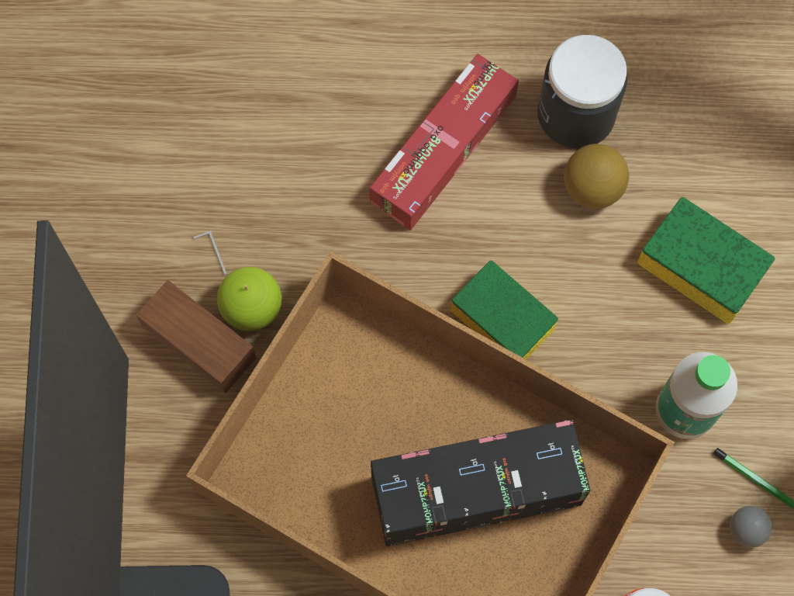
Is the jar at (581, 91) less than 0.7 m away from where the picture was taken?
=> No.
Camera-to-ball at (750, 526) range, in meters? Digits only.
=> 1.44
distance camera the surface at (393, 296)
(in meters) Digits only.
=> 1.48
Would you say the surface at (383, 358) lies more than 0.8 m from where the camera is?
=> Yes.
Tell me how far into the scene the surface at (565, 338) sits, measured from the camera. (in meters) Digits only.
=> 1.54
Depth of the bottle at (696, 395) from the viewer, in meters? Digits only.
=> 1.40
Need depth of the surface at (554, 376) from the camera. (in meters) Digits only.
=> 1.45
